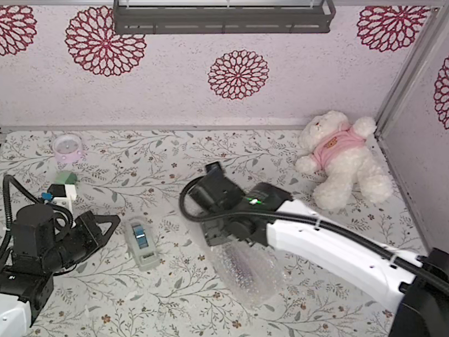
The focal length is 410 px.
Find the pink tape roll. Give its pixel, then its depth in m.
(70, 151), 1.151 m
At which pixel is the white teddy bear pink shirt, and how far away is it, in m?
(337, 149), 1.070 m
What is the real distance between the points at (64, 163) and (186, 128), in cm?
38.3
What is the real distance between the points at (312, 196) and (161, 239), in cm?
39.3
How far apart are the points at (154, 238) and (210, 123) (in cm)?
44.7
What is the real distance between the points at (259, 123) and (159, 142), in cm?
32.4
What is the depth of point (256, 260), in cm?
92.1
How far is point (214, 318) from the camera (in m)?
0.88
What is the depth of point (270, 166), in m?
1.15
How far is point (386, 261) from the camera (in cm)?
47.8
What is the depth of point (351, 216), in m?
1.04
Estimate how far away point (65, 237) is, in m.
0.71
